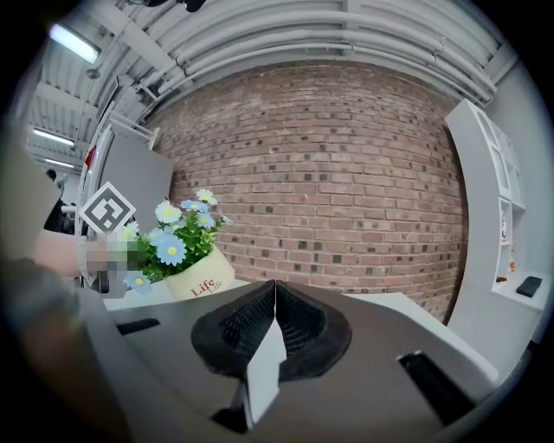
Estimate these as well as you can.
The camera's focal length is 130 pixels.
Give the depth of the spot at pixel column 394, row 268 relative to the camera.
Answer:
approximately 524 millimetres
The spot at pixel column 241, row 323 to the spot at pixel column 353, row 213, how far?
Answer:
approximately 674 millimetres
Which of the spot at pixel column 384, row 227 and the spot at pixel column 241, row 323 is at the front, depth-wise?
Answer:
the spot at pixel column 241, row 323
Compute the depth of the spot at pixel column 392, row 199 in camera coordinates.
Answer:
approximately 547 millimetres
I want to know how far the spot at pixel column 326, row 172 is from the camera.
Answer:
approximately 634 millimetres
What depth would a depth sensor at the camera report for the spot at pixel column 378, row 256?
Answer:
approximately 551 millimetres
